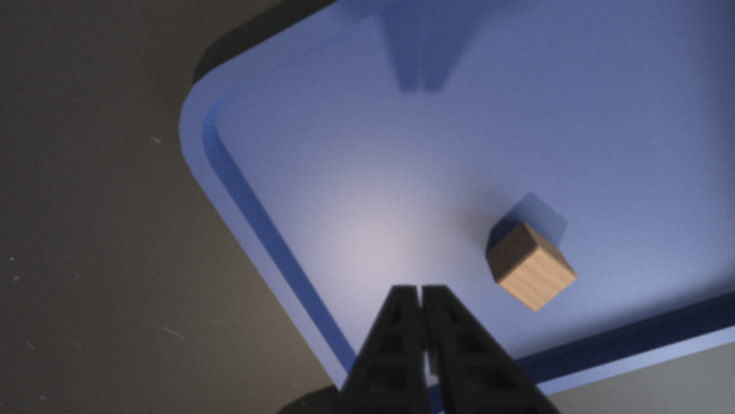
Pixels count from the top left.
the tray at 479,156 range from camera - 6.0 inches
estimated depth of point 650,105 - 5.6 inches
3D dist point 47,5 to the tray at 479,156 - 5.9 inches
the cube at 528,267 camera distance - 5.8 inches
